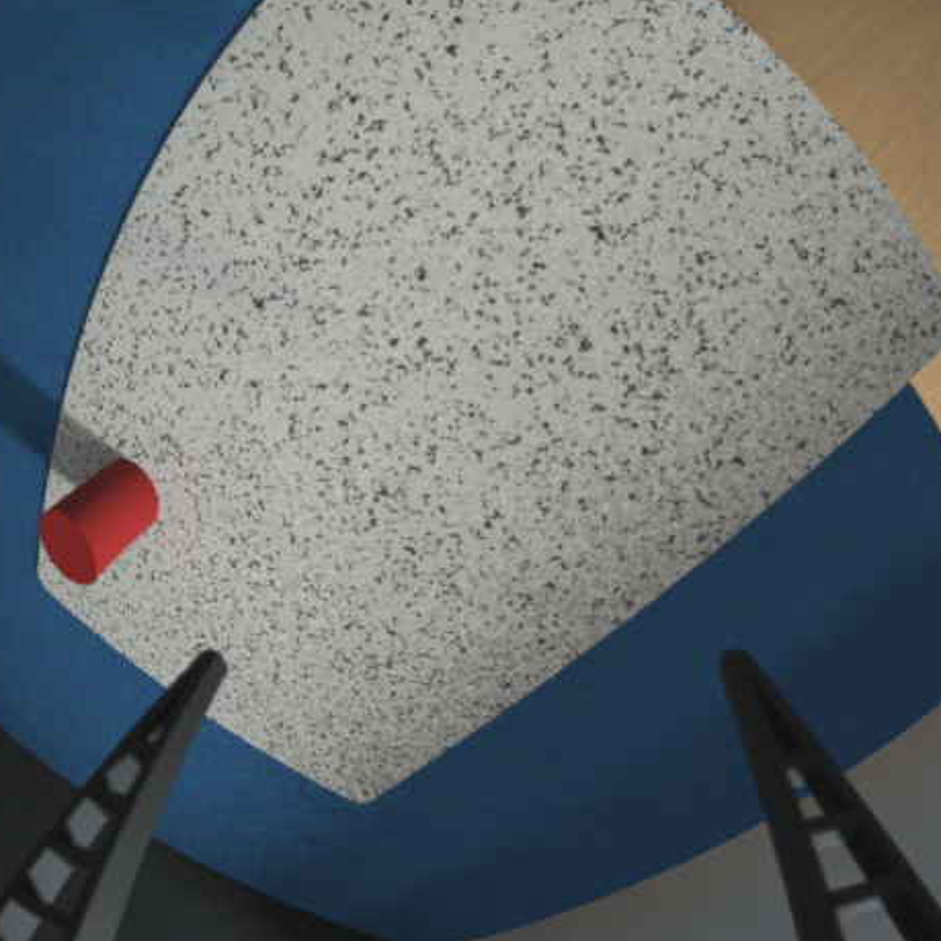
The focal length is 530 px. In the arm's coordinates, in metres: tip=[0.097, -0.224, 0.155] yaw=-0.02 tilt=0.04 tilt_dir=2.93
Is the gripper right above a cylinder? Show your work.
Cylinder: pixel (99, 521)
Going straight down, the gripper lands at: (501, 464)
Error right in the picture ≈ -0.160 m
Error up in the picture ≈ 0.001 m
Picture right, in the arm's axes = (cos(yaw), sin(yaw)) = (cos(-0.02), sin(-0.02)) = (1.000, -0.020)
Picture up, in the arm's axes = (-sin(yaw), cos(yaw)) = (0.020, 1.000)
Move = error right · picture right + error up · picture up = -0.160 · (1.000, -0.020) + 0.001 · (0.020, 1.000) = (-0.160, 0.004) m
Goal = tip + move = (0.097, -0.224) + (-0.160, 0.004) = (-0.063, -0.220) m
Distance to move = √((-0.160)² + 0.004²) = 0.160 m
Lined up (within 0.02 m)? 0.160 ≥ 0.02, so no
